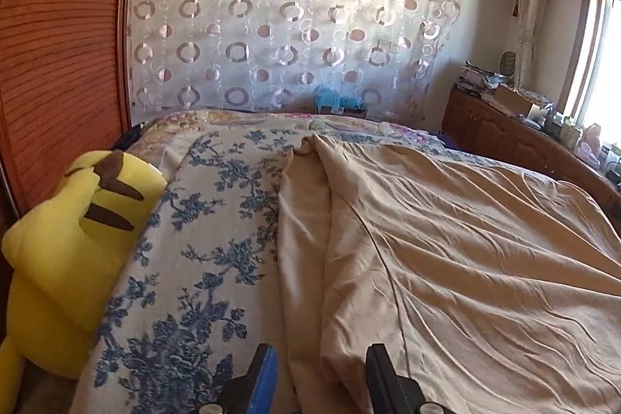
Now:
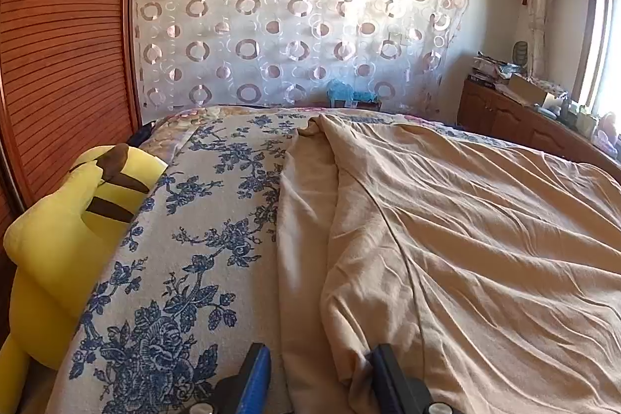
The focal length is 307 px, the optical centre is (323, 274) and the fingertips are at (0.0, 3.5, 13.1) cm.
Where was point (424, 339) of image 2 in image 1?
[407, 350]
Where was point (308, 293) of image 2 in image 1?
[309, 309]
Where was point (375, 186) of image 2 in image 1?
[365, 210]
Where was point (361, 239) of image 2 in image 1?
[354, 263]
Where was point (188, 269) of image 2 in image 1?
[199, 285]
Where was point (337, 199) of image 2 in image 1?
[331, 222]
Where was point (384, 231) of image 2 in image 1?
[373, 255]
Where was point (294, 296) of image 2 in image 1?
[297, 312]
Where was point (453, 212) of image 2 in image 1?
[434, 235]
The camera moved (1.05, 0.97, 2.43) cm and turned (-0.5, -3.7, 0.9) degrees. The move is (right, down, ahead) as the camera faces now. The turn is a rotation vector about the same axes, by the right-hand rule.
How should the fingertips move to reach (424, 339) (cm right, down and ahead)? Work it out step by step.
Same point in image 1: (407, 350)
Lens distortion: small
Corrected for the turn = (407, 350) rotated by (0.5, 3.7, -0.9) degrees = (430, 347)
Parallax in y = 347 - 339 = 8 px, too small to triangulate
Estimated depth ≈ 11.8 cm
Right of the camera ≈ 4.1 cm
Down from the camera ≈ 2.7 cm
Offset = (right, down, depth) - fingertips = (4.1, 2.7, 11.8) - (0.0, 3.5, 13.1) = (4.1, -0.8, -1.3) cm
Between the fingers? maybe
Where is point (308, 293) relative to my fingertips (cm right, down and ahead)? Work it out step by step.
Same point in image 1: (309, 309)
Lens distortion: small
Corrected for the turn = (309, 309) rotated by (0.5, 3.7, -0.9) degrees = (329, 306)
Parallax in x = 329 - 308 = 21 px
Pixels from centre = 329 - 323 = 6 px
Depth = (focal length · move right - pixels from centre · move ahead) / parallax = (307 · 1.05 - 6 · 2.43) / 21 = (322.35 - 14.58) / 21 = 307.77 / 21 = 14.7 cm
Right of the camera = (x - centre x) · depth / focal length = (308 - 323) · 14.7 / 307 = -0.7 cm
Down from the camera = (y - centre y) · depth / focal length = (293 - 274) · 14.7 / 307 = 0.9 cm
Offset = (right, down, depth) - fingertips = (-0.7, 0.9, 14.7) - (0.0, 3.5, 13.1) = (-0.7, -2.6, 1.6) cm
Between the fingers? no
